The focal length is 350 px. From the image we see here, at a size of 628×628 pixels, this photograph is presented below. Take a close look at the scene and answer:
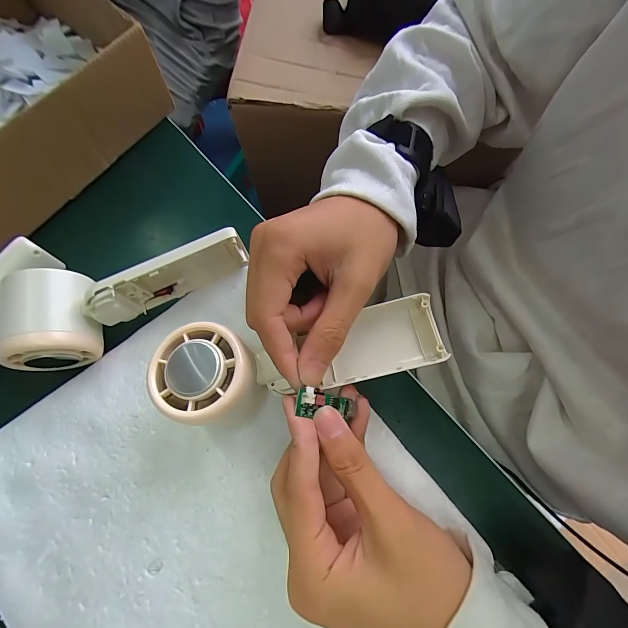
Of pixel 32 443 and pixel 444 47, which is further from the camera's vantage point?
pixel 444 47

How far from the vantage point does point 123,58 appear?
262 millimetres

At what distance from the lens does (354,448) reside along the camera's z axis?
0.583 ft

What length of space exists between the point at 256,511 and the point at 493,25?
0.377 metres

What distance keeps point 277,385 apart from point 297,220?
0.309 ft

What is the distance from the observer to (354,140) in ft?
0.733

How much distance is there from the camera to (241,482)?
22.1cm

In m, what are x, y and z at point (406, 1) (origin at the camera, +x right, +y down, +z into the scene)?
(0.097, -0.324, 0.365)

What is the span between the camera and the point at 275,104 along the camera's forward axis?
338 mm

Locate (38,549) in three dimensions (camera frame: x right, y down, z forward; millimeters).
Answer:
(-172, 147, 216)

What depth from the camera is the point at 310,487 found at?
167 millimetres

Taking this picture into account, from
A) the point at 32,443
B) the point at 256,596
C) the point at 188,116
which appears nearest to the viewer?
the point at 256,596

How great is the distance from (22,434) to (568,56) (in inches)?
17.16

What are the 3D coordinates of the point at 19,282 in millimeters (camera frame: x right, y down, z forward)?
(-182, -19, 218)

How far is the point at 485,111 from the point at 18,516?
440 millimetres

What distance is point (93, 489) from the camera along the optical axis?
0.735 feet

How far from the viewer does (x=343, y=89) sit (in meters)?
0.365

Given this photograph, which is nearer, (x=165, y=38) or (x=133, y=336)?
(x=133, y=336)

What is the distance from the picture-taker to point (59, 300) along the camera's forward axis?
225 millimetres

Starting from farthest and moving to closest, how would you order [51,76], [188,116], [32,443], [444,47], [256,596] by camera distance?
[188,116] > [51,76] > [444,47] > [32,443] > [256,596]

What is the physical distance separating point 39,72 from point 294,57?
8.97 inches

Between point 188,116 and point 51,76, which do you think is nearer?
point 51,76

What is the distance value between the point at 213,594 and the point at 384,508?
127 millimetres
